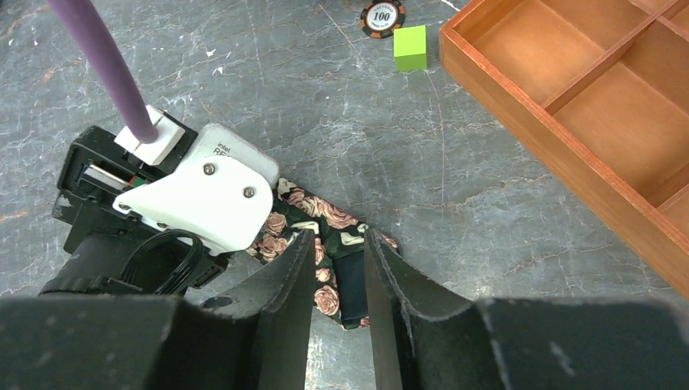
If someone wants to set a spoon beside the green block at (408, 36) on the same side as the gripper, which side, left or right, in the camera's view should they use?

Left.

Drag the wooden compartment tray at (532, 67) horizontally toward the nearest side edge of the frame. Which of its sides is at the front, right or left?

Right.

